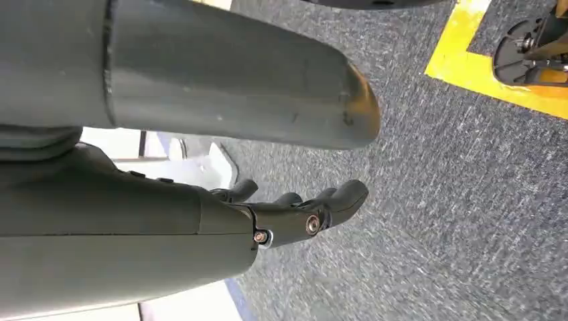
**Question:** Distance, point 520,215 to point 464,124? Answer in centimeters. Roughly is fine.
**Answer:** Roughly 14 cm in a straight line.

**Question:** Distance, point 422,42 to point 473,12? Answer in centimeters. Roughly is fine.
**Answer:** Roughly 8 cm in a straight line.

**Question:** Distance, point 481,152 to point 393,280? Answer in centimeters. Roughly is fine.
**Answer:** Roughly 27 cm in a straight line.

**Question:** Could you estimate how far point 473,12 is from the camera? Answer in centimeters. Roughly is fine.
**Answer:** 42 cm or so.

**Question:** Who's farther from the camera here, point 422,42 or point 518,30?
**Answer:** That's point 422,42.

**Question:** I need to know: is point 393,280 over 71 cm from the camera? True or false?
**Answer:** false

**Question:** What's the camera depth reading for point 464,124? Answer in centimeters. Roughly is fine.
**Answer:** Roughly 43 cm from the viewpoint.

